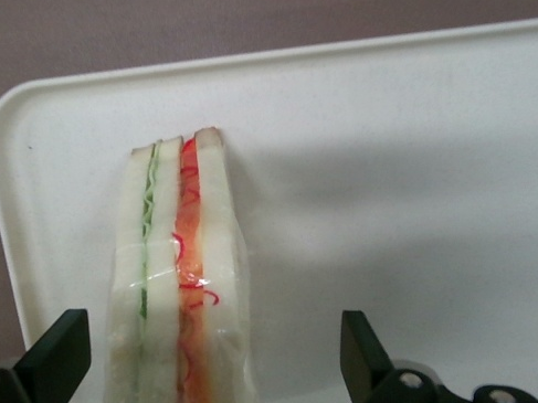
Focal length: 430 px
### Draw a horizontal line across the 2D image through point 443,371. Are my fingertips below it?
No

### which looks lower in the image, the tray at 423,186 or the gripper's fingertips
The gripper's fingertips

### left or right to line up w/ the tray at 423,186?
Right

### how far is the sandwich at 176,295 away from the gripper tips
About 2.2 centimetres

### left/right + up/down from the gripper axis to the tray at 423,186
Right by 10.0 centimetres; up by 3.9 centimetres

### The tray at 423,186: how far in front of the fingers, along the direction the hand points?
About 5.9 centimetres

